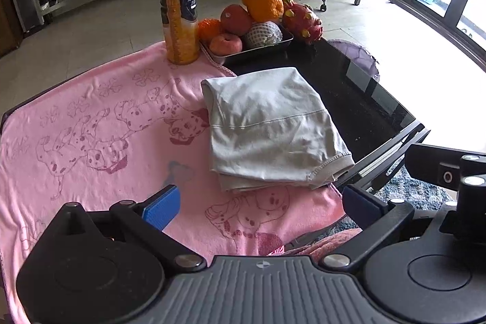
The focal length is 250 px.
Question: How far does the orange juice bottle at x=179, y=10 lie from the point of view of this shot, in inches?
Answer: Roughly 20.3 in.

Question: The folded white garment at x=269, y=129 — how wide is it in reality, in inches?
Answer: Looks like 8.7 in.

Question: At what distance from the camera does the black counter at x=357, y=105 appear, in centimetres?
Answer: Estimated at 58.9 cm.

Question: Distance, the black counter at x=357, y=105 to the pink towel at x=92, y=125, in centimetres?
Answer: That's roughly 63.1 cm.

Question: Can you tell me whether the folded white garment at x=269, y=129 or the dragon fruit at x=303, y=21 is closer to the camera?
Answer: The folded white garment sits closer.

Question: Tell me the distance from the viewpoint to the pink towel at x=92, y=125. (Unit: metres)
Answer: 0.481 m, roughly.

